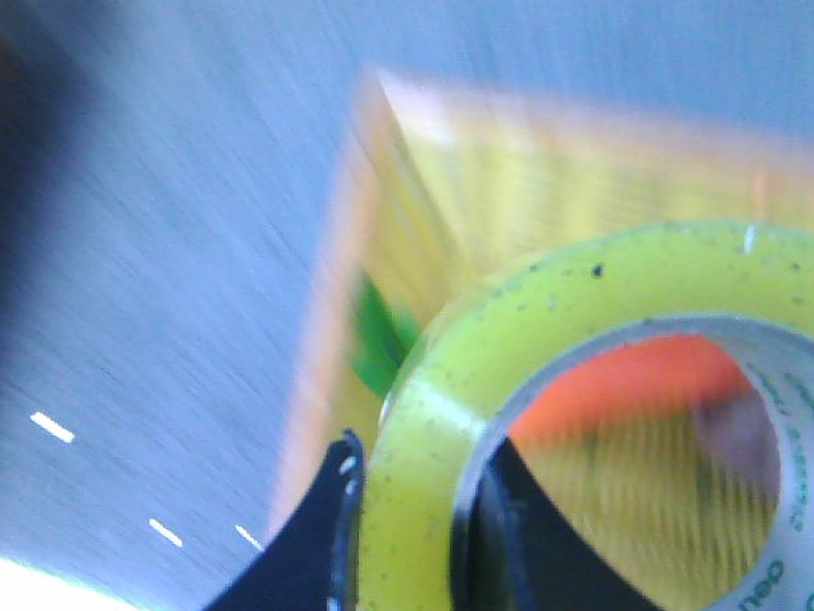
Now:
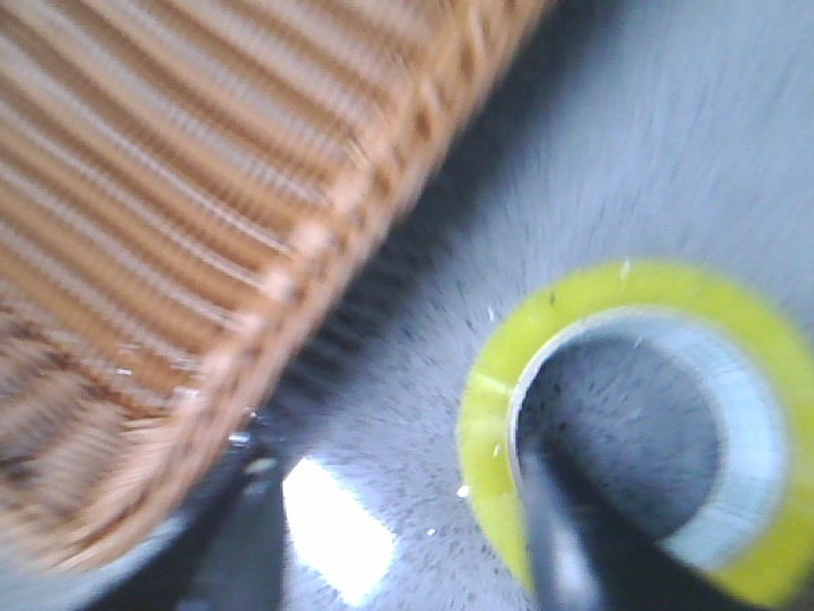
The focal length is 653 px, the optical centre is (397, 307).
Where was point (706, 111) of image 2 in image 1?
[196, 177]
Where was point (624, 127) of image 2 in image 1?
[140, 205]
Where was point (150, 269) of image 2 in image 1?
out of view
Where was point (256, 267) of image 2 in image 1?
out of view
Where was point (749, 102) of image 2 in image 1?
[223, 163]
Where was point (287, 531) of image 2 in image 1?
on the gripper
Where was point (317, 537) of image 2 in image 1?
out of view
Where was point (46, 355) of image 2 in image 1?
out of view
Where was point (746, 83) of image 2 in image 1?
[218, 151]
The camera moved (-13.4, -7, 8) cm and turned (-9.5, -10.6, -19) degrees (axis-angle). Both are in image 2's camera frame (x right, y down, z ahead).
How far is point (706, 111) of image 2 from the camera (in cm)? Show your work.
Same point in image 1: (196, 177)
Lens distortion: small
Corrected for the turn = (196, 177) rotated by (9.5, 10.6, 19) degrees = (385, 27)
Shift in x = 385 - 706 = -321 px
Pixels from centre = 385 - 397 = -12 px
Depth = (focal length × move right - pixels from centre × move ahead) / shift = (653 × (-13.4) - (-12) × 8) / (-321) = (-8750.2 - (-96)) / (-321) = -8654.2 / (-321) = 27.0 cm
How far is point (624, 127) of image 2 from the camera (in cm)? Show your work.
Same point in image 1: (140, 205)
Lens distortion: small
Corrected for the turn = (140, 205) rotated by (9.5, 10.6, 19) degrees = (325, 40)
Shift in x = 325 - 624 = -299 px
Pixels from centre = 325 - 397 = -72 px
Depth = (focal length × move right - pixels from centre × move ahead) / shift = (653 × (-13.4) - (-72) × 8) / (-299) = (-8750.2 - (-576)) / (-299) = -8174.2 / (-299) = 27.3 cm
